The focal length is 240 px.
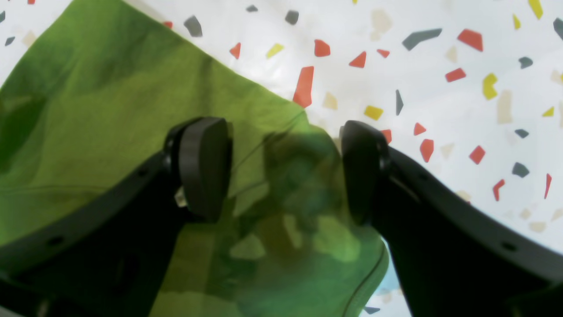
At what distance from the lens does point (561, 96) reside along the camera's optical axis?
12.4 cm

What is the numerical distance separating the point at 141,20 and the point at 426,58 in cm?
13.6

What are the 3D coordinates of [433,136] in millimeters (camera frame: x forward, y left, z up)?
(126, -80, 12)

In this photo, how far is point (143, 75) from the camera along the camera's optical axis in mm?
106

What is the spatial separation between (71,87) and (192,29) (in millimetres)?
59

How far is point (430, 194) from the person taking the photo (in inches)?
2.62

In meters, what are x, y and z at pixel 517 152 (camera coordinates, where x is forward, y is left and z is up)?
(0.128, -0.127, 0.003)

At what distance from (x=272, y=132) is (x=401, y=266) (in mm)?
70

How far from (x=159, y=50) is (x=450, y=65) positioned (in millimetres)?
140

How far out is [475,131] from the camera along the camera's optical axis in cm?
12.6

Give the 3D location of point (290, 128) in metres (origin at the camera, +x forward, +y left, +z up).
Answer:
(0.109, -0.004, 0.014)

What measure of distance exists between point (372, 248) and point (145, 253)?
9.5 centimetres

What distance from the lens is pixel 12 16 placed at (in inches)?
4.56

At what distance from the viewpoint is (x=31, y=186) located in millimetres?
106

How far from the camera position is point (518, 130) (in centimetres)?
12.6

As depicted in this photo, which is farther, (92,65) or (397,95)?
(397,95)

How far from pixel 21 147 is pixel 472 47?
0.218 m

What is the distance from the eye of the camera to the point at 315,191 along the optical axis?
11.1cm

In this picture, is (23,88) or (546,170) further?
(546,170)

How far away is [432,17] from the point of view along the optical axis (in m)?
0.118
